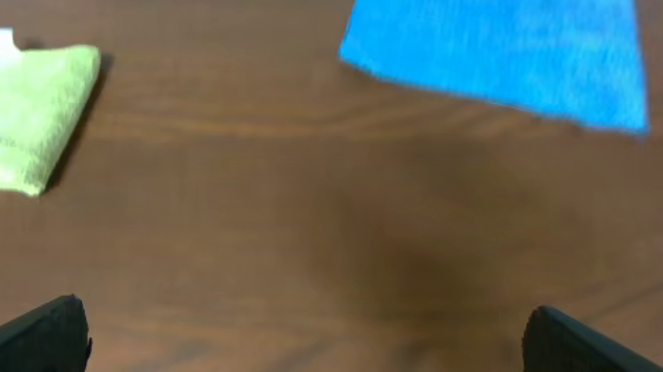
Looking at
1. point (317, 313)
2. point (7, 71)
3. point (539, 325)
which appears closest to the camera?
point (539, 325)

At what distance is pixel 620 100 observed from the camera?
45.3cm

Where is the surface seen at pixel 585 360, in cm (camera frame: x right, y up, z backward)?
(4.3, -2.9, -7.9)

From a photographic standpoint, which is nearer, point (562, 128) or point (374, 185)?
point (374, 185)

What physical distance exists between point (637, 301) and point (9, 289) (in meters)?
0.472

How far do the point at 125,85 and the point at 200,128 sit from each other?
9.9 cm

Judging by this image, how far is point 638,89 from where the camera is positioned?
0.461 metres

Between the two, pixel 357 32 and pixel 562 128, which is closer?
pixel 562 128

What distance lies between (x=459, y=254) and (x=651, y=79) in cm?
29.8

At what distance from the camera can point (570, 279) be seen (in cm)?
35.7

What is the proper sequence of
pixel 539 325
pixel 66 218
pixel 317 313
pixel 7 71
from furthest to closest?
pixel 7 71
pixel 66 218
pixel 317 313
pixel 539 325

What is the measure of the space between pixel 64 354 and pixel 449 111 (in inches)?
15.85

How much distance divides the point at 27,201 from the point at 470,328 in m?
0.368

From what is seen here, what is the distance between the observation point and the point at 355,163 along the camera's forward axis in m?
0.401

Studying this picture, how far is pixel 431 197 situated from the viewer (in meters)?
0.387

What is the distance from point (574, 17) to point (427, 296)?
0.378 m

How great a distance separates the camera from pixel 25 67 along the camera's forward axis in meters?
0.416

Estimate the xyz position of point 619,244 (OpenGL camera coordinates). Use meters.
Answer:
(0.229, -0.047, -0.374)

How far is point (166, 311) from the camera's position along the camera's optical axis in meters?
0.325

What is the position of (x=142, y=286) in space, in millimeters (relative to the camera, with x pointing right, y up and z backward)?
(-143, -76, -333)

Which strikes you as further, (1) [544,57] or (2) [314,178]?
(1) [544,57]

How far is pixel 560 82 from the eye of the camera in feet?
1.512

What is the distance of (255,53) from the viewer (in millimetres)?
466
